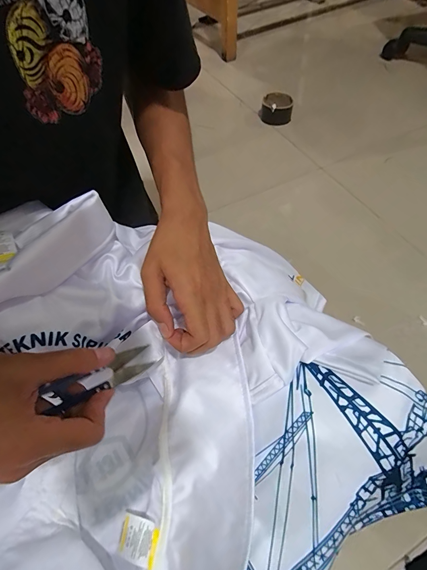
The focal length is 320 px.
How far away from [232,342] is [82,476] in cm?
19.7

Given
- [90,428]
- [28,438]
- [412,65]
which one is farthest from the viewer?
[412,65]

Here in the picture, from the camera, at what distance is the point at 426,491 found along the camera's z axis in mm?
324

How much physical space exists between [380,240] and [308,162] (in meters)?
0.261

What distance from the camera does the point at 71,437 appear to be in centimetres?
20.9

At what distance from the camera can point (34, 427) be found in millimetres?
198

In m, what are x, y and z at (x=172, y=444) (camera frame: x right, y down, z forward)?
(-0.039, 0.151, 0.300)

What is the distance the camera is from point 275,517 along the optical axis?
0.294 meters

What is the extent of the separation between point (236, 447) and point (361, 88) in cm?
131.4

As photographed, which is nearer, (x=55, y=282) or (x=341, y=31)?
(x=55, y=282)

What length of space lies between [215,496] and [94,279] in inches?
9.26

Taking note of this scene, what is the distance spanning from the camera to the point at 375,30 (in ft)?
4.091

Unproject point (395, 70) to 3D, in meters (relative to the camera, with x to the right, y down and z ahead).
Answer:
(0.620, -0.731, 1.083)

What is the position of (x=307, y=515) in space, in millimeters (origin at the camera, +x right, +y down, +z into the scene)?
(83, 204, 281)

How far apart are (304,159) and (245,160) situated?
157 millimetres

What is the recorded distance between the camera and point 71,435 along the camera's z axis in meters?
0.210

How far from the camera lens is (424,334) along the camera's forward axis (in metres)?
0.515

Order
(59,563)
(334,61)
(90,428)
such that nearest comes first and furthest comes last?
(90,428), (59,563), (334,61)

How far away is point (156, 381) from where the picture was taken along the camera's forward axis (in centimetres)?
33.8

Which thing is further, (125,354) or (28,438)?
(125,354)

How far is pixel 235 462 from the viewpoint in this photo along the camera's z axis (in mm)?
288

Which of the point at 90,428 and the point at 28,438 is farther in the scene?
the point at 90,428

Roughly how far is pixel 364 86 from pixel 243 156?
658 millimetres
